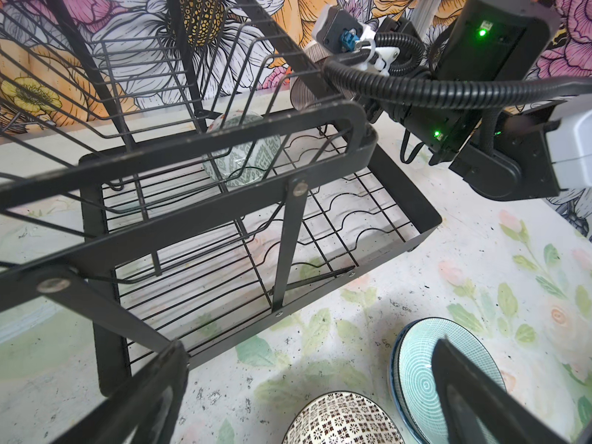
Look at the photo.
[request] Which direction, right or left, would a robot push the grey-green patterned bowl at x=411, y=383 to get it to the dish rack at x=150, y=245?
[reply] left
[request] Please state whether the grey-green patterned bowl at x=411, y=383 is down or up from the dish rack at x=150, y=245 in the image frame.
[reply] down
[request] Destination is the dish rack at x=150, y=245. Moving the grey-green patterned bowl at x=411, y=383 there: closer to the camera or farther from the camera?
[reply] closer
